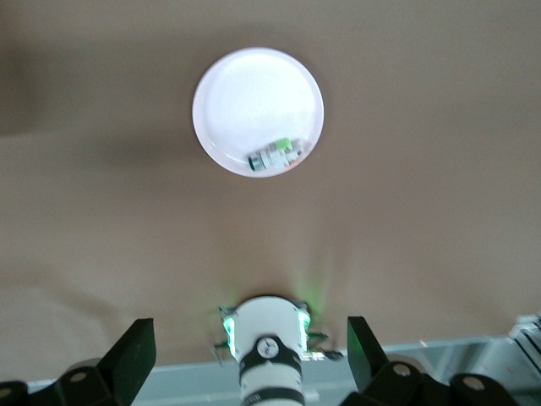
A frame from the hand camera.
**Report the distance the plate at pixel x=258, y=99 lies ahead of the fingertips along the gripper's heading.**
32.0 centimetres

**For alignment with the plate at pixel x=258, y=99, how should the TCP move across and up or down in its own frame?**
left: 0.6 centimetres, up: 17.2 centimetres

